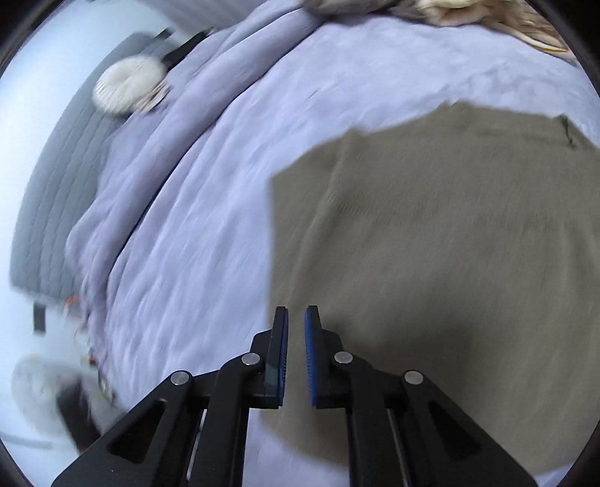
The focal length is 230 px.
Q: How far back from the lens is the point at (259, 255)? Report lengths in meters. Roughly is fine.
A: 0.23
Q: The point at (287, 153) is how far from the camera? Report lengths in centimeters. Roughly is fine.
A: 24
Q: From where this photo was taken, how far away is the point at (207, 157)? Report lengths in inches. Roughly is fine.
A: 13
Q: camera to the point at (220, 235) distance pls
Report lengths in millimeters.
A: 272
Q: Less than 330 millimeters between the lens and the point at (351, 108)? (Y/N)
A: Y
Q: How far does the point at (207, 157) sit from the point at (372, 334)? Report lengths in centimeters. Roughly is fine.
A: 35
